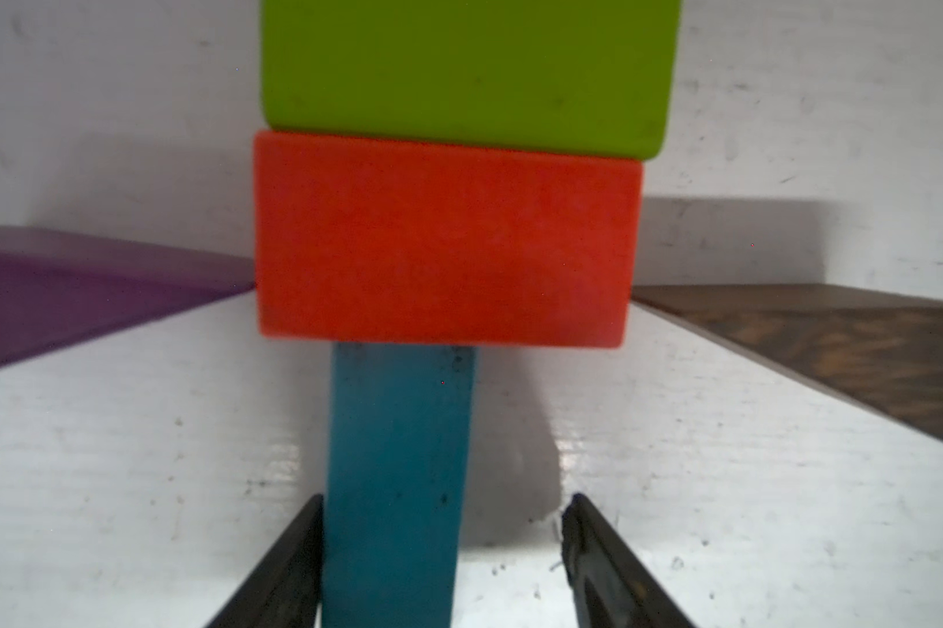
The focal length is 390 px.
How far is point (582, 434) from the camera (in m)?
0.099
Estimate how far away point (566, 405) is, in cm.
9.7
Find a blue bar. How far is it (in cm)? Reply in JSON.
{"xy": [396, 462], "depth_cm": 8.0}
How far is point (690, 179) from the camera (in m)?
0.091
